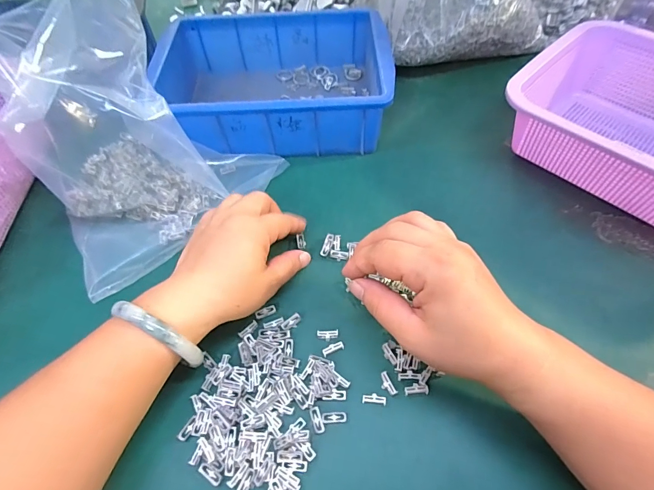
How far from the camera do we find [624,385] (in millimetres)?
190

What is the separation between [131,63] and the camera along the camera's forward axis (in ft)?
0.956

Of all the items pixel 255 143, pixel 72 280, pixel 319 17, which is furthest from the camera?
pixel 319 17

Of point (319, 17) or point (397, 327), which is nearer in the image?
point (397, 327)

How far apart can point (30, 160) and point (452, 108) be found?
435 mm

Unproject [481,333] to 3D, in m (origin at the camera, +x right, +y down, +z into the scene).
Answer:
(0.081, 0.046, 0.189)

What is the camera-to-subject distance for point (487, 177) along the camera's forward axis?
1.192 ft

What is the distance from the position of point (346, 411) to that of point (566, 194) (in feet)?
0.947

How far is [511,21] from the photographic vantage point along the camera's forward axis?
42.4 centimetres

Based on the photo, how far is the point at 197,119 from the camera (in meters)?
0.341

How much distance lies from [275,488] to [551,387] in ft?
0.556

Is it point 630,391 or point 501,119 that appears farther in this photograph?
point 501,119

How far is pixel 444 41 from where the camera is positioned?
1.377 ft

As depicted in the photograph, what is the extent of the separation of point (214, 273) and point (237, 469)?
0.127 m

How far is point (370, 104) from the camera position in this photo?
0.332 m

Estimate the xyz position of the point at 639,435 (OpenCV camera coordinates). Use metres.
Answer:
(0.152, 0.093, 0.176)

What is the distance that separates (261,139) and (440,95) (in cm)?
23.4

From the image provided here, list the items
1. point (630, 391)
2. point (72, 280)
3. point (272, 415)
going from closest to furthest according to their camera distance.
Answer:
point (630, 391), point (272, 415), point (72, 280)

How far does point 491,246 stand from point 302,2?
0.438 m

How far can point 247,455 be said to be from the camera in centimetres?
23.5

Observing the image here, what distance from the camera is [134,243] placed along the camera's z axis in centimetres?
33.3

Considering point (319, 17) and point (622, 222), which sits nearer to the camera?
point (622, 222)

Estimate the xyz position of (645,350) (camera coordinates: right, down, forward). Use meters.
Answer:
(0.237, 0.079, 0.270)
